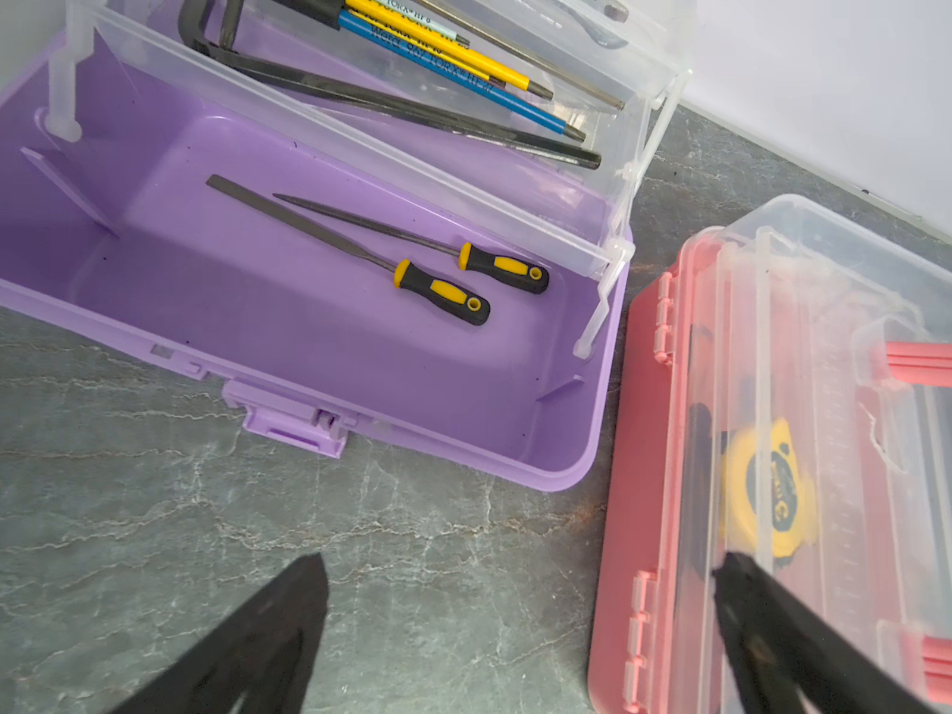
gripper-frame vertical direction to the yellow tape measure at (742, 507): down
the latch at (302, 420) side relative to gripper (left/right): left
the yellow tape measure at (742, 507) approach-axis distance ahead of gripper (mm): 58
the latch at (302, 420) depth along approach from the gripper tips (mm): 67
